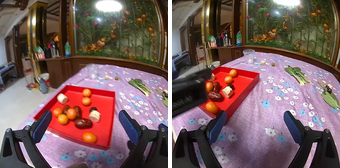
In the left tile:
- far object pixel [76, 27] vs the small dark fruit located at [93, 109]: pixel [76, 27]
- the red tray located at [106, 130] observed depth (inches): 7.7
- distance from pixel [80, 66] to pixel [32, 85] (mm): 1449
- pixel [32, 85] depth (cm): 187.8
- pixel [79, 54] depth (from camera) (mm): 1498
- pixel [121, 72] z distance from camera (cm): 60.3
